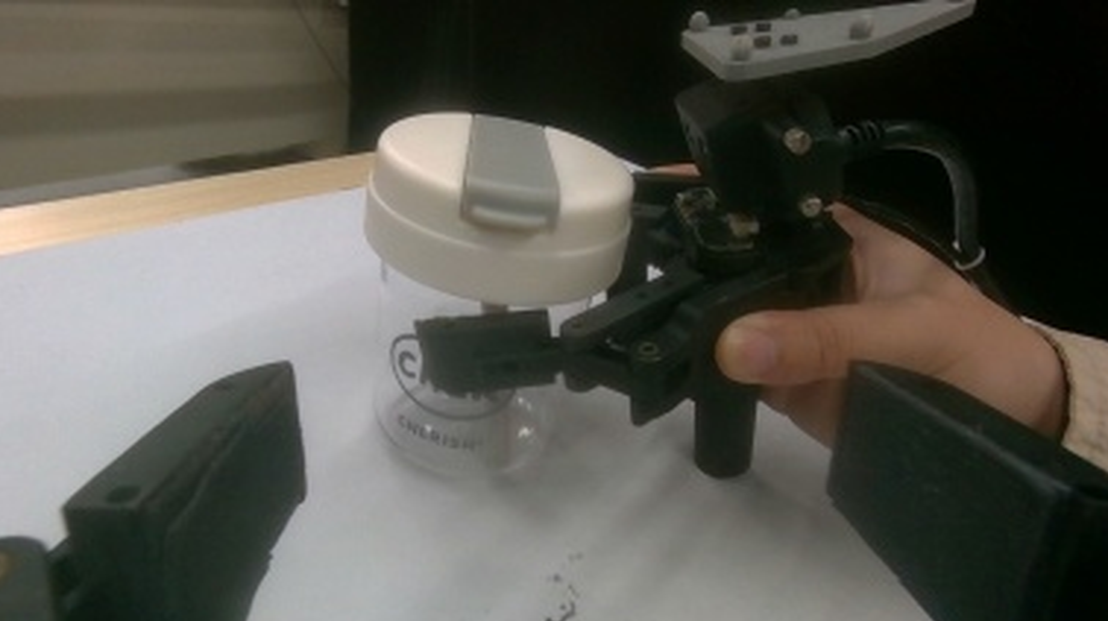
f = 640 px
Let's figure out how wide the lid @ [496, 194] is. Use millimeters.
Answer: Best guess: 76 mm.
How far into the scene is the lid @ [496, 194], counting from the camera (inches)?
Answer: 6.4 in, roughly.
